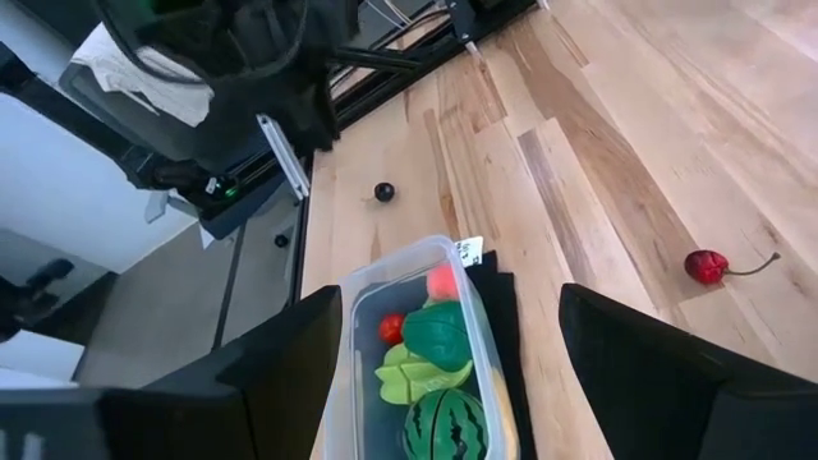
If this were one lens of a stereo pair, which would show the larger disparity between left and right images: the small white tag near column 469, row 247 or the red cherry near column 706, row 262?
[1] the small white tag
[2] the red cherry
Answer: [2] the red cherry
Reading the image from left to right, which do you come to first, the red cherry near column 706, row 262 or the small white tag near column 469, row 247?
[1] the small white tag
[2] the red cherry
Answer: [1] the small white tag
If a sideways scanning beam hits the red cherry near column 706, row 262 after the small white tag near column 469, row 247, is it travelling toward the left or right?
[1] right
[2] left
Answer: [1] right
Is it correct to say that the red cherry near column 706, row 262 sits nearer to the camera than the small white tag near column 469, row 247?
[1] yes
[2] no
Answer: [1] yes
